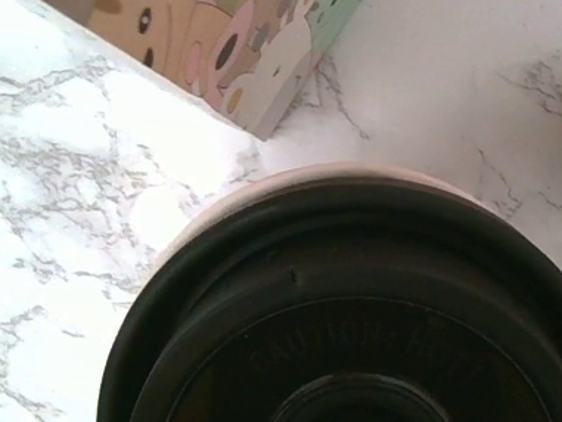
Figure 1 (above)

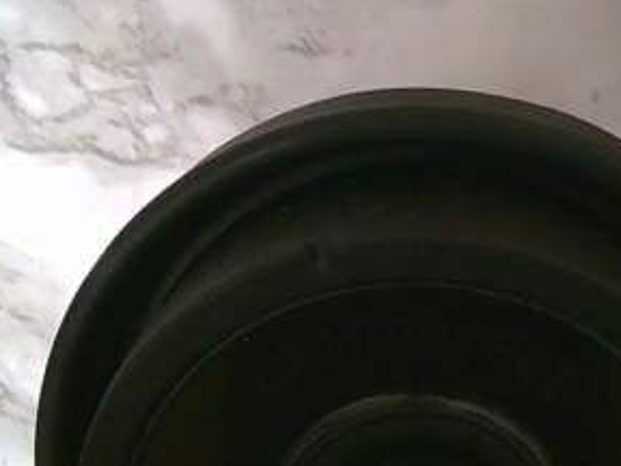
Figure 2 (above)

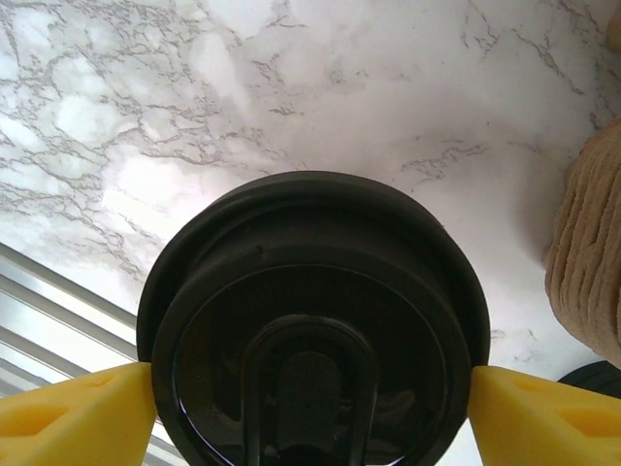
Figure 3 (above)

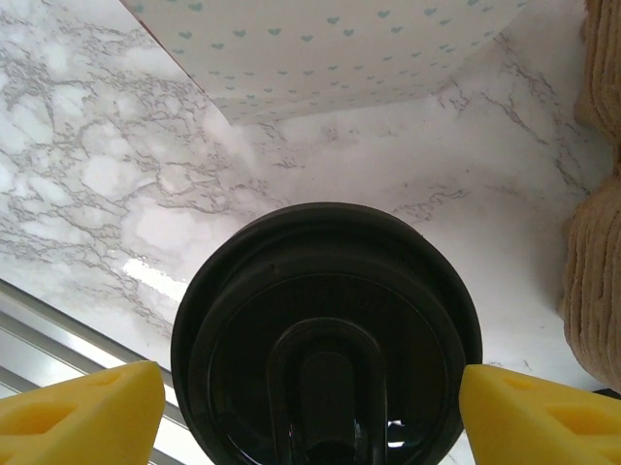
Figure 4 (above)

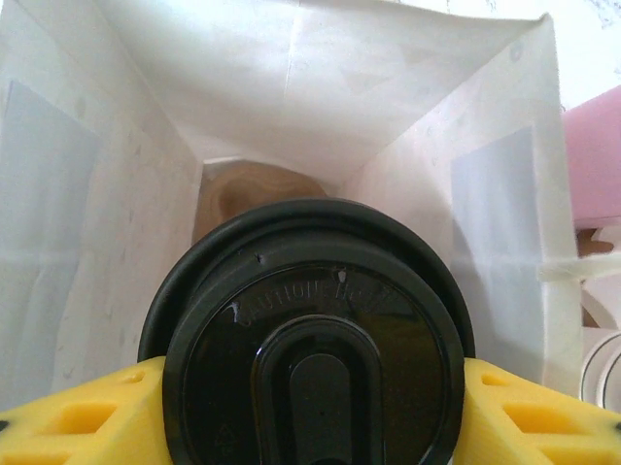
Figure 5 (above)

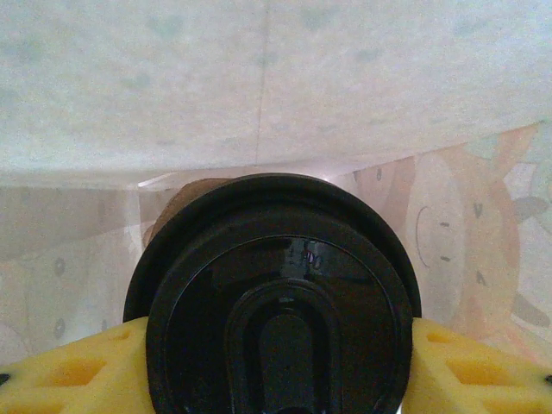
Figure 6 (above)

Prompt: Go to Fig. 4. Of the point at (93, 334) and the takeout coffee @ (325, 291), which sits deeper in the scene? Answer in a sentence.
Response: Of the point at (93, 334) and the takeout coffee @ (325, 291), the more remote from the camera is the point at (93, 334).

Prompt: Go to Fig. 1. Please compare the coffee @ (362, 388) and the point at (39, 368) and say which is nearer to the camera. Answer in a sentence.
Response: For the coffee @ (362, 388) versus the point at (39, 368), closer to the camera is the coffee @ (362, 388).

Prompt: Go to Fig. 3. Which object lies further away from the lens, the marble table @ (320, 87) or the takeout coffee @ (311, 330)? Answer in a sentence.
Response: Of the marble table @ (320, 87) and the takeout coffee @ (311, 330), the camera is farther from the marble table.

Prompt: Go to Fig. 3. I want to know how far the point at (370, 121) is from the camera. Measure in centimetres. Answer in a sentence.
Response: The point at (370, 121) lies at roughly 18.9 cm from the camera.

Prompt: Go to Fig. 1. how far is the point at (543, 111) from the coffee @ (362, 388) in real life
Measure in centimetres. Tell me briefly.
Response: Straight-line distance, the coffee @ (362, 388) to the point at (543, 111): 17.0 cm.

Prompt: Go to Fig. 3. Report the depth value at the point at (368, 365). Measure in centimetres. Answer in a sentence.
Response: From the lens, the point at (368, 365) is about 8.3 cm away.

